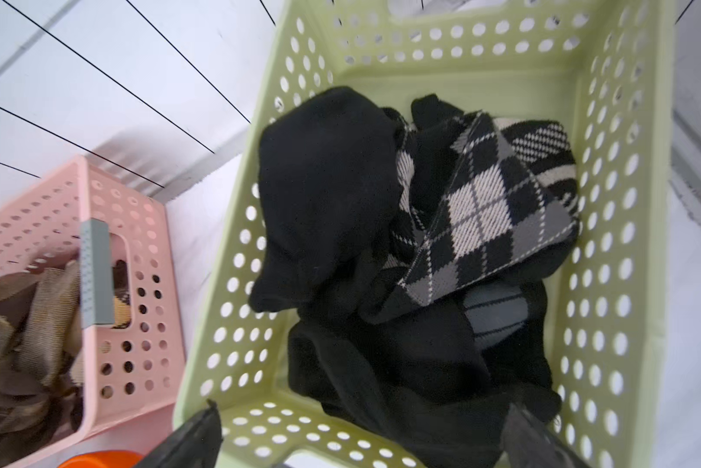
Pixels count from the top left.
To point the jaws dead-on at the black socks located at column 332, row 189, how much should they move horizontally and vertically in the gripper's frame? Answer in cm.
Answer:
The gripper should go 2 centimetres left and 5 centimetres up.
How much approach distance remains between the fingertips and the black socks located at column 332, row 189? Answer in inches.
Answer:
Roughly 4 inches.
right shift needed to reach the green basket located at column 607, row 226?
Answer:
yep
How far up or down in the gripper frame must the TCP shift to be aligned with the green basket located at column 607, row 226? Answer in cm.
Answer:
It's 4 centimetres up.
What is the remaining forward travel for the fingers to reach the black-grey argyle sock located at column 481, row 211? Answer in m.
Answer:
Looks like 0.10 metres.
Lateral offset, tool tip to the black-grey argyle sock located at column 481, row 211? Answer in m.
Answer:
Just about 0.07 metres right.
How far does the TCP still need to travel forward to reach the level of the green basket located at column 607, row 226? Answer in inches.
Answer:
Approx. 3 inches.
